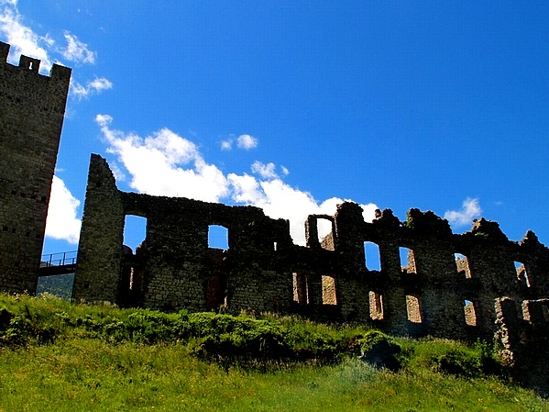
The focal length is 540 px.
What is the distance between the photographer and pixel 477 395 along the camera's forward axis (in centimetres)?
1825

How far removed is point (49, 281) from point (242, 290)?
50143 millimetres

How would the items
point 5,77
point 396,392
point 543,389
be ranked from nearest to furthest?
point 396,392 → point 543,389 → point 5,77

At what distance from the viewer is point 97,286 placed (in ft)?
74.0

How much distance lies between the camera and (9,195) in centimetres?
2286

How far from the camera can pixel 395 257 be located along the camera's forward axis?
29.4m

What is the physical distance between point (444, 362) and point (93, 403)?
12.7 metres

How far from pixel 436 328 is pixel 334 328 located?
8174mm

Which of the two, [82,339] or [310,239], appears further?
[310,239]

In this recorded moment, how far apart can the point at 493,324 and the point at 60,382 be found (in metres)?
23.3

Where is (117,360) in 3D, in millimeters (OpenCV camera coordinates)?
(-4606, 4526, 15761)

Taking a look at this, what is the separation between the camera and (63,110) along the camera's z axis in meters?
25.7

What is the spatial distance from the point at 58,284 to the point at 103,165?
47639 mm

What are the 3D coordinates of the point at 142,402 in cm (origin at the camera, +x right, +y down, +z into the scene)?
(-328, 487, 1334)

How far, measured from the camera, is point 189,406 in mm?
13508

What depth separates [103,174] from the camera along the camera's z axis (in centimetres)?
2476

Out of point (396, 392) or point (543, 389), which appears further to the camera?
point (543, 389)

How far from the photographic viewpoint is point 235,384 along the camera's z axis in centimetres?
1562

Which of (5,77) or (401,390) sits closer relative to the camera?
(401,390)

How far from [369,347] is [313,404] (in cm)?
510

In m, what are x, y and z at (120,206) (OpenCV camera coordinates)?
(-7.04, 0.00, 24.52)

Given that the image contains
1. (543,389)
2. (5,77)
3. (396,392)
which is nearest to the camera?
(396,392)

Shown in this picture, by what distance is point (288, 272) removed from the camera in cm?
2614
